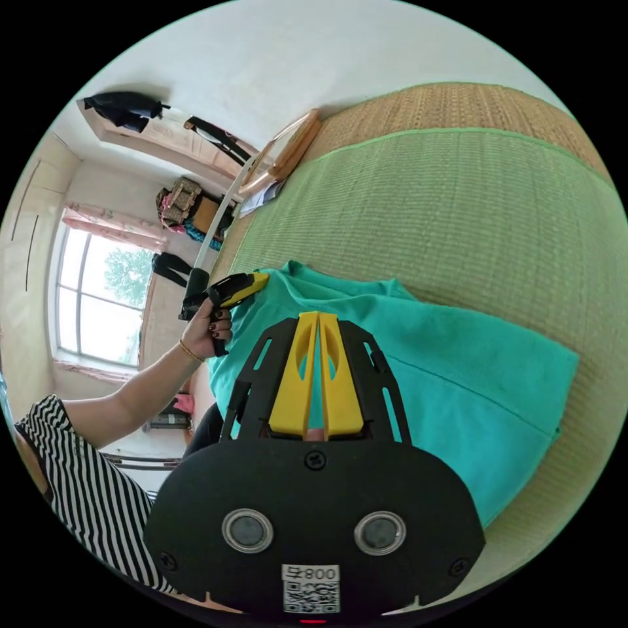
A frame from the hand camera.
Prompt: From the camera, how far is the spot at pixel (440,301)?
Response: 17.4 cm

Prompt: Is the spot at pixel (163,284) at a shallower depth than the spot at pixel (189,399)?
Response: yes

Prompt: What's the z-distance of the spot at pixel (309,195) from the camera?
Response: 39.6 cm

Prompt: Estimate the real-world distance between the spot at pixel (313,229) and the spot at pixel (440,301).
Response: 28.3 cm

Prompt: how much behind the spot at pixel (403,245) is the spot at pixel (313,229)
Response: 14.0 cm

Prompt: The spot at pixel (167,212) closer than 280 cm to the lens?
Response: yes

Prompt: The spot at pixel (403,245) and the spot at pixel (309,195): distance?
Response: 30.4 cm

